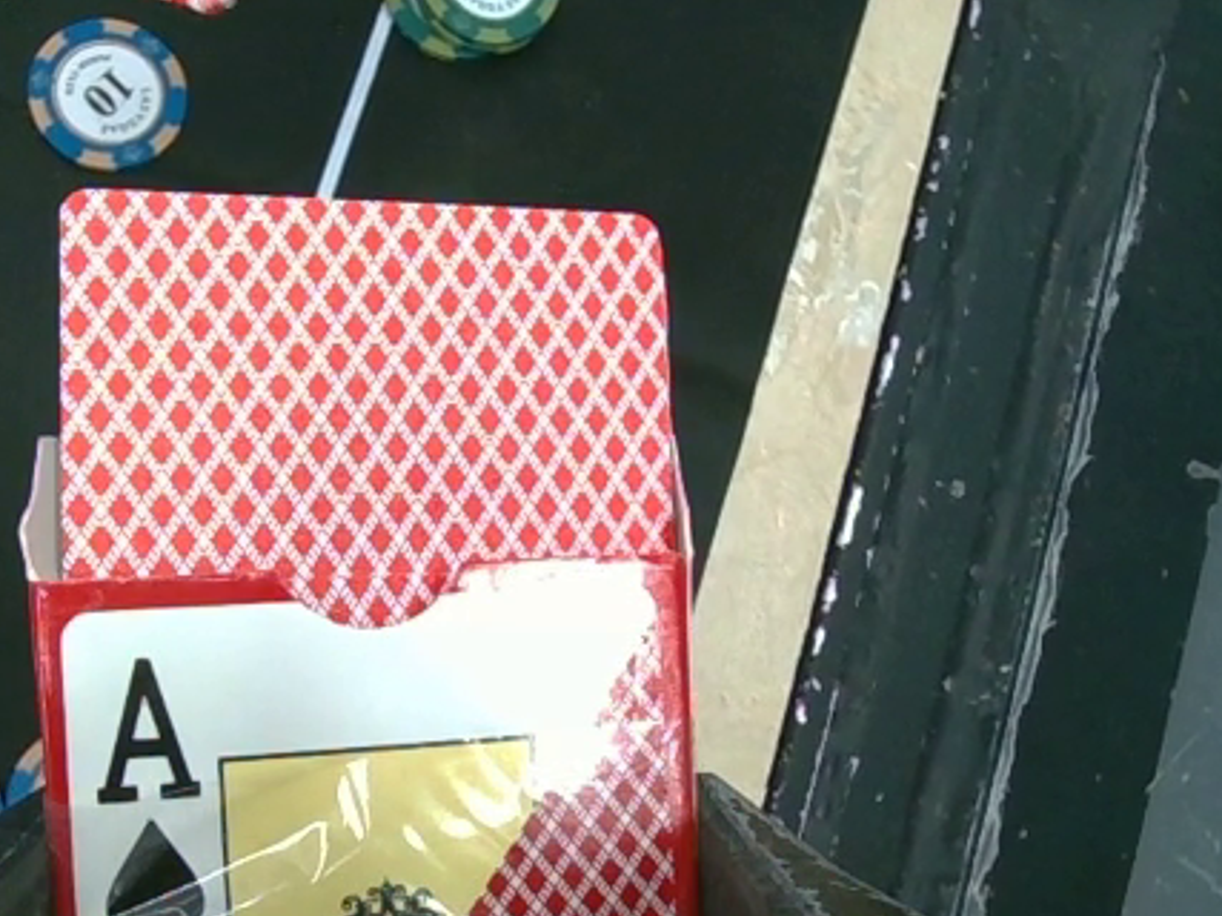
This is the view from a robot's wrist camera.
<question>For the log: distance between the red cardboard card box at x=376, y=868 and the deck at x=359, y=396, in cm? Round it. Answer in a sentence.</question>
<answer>Between the red cardboard card box at x=376, y=868 and the deck at x=359, y=396, the distance is 5 centimetres.</answer>
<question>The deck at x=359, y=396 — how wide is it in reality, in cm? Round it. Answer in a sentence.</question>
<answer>Side to side, the width of the deck at x=359, y=396 is about 4 centimetres.</answer>
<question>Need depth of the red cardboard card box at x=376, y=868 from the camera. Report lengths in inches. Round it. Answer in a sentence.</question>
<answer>The depth of the red cardboard card box at x=376, y=868 is 5 inches.</answer>
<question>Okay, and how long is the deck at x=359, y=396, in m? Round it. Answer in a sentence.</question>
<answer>Measured along its longest side, the deck at x=359, y=396 is about 0.06 metres.</answer>
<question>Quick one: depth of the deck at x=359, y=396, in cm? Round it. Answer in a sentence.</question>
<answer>The deck at x=359, y=396 lies at roughly 12 centimetres from the camera.</answer>
